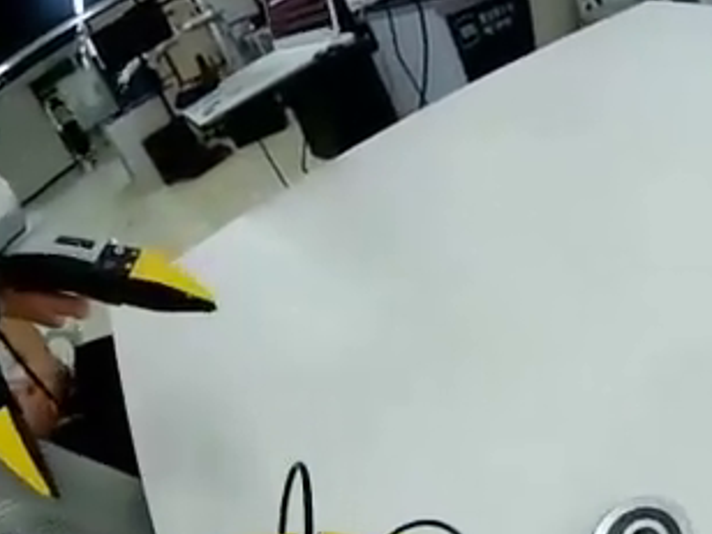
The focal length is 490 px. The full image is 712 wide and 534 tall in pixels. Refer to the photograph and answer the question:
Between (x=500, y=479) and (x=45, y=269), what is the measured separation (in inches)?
9.99

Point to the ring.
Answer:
(299, 491)

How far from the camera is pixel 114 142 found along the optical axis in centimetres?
343.4

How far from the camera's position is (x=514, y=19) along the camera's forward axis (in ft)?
6.540

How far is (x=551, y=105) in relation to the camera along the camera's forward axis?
506mm

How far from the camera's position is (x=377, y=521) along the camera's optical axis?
20.2 cm

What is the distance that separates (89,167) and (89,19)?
6.055ft

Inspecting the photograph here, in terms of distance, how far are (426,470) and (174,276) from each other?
0.514ft

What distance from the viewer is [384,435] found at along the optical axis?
0.793ft

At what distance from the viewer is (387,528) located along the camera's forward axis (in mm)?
197

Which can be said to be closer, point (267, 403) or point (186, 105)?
point (267, 403)

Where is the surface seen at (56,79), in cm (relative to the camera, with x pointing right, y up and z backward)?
(-336.4, 227.3, -461.6)

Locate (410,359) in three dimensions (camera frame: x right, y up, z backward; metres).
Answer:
(0.032, -0.053, -0.281)

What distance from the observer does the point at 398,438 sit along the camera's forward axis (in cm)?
23.8

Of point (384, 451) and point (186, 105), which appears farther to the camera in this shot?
point (186, 105)

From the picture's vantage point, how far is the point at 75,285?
0.236m

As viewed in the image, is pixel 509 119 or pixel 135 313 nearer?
pixel 135 313

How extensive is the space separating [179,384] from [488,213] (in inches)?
10.62
